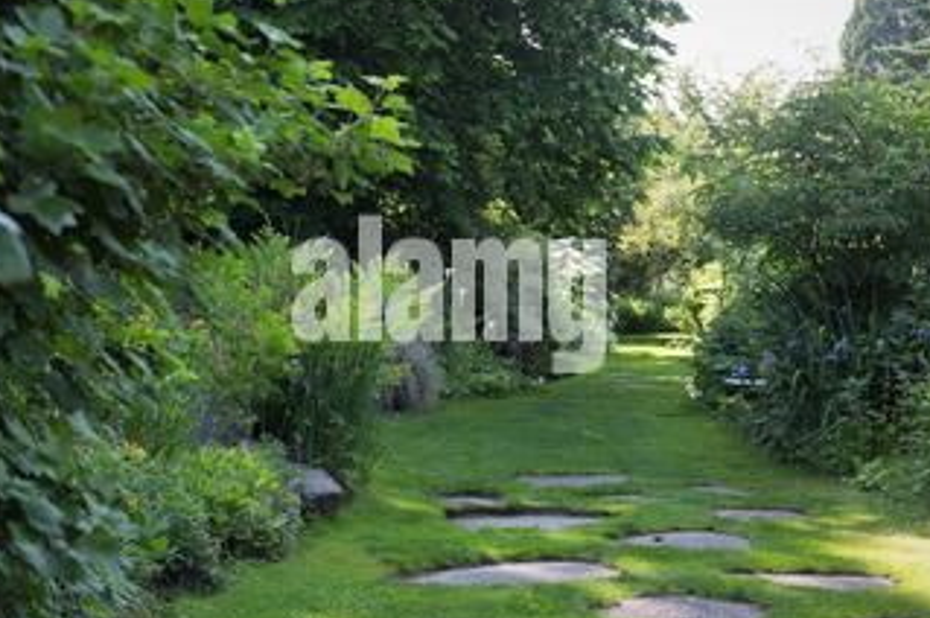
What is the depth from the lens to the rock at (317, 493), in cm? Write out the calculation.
Edges: (296, 491), (346, 491)
Physical span parallel to the image plane ≈ 27.7 cm
Apparent span = 346 - 296 = 50 px
Focal length ≈ 1340 px
Distance from the camera = focal length × physical span / apparent span = 1340 × 27.7 / 50 = 742.4 cm
